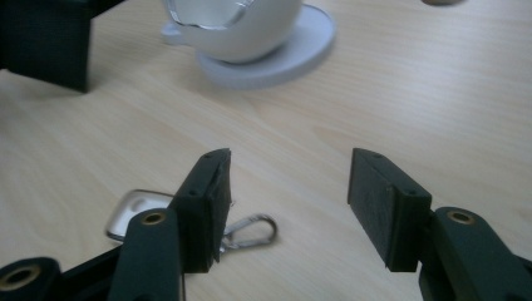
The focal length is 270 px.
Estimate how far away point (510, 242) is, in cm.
14.6
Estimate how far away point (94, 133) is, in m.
0.297
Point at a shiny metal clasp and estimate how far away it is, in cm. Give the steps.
Position in the image: (230, 245)
Edges: (245, 218), (250, 245)
Apparent span = √((250 - 245)² + (245 - 218)²) = 27 px
Real span ≈ 1.9 cm
Depth = focal length × real span / apparent span = 270 × 1.9 / 27 = 19.0 cm
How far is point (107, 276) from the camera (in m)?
0.063
